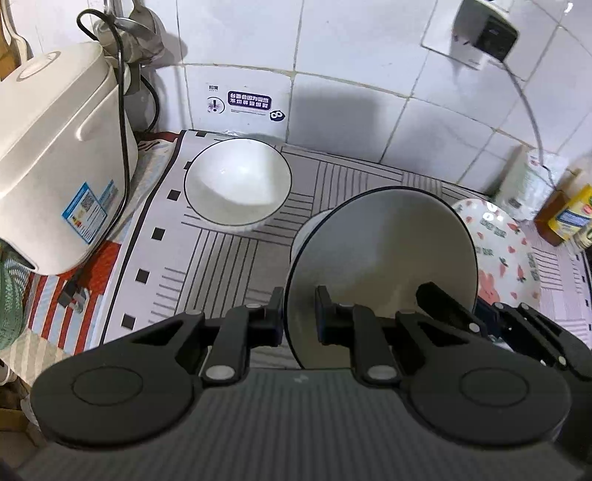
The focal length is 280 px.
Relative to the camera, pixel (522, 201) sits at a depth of 34.6 cm.
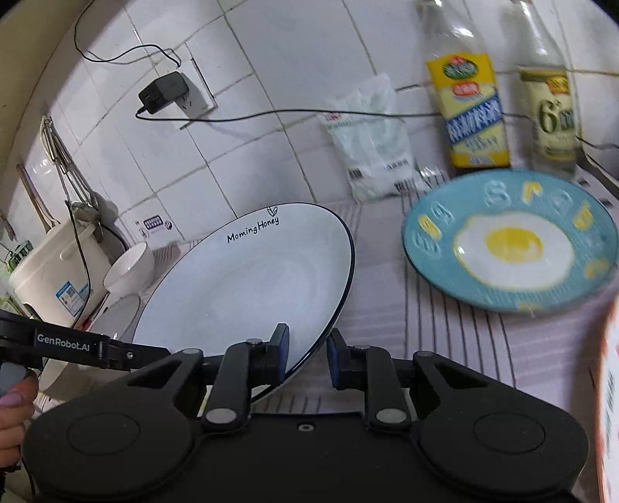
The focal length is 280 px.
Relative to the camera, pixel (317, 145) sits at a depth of 38.1 cm.
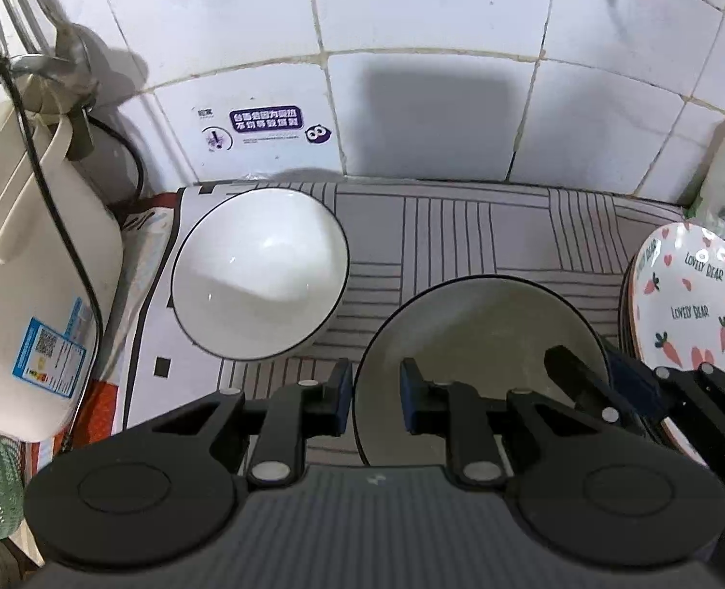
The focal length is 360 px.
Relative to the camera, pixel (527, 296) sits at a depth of 16.4 cm.
